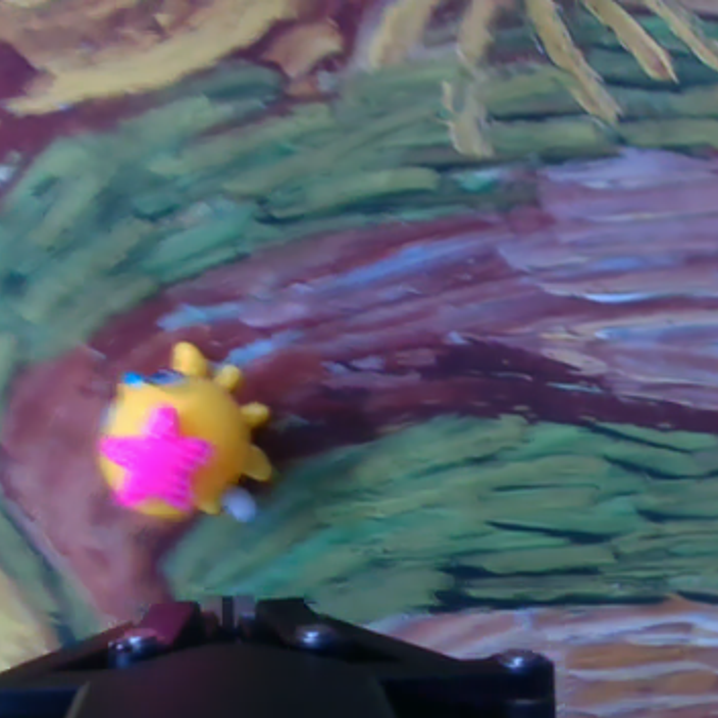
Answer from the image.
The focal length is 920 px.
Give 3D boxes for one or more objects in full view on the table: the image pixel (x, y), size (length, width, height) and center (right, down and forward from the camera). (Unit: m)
yellow toy with pink star: [176, 443]; [0.049, 0.047, 0.070]; [-0.051, 0.023, 0.290] m

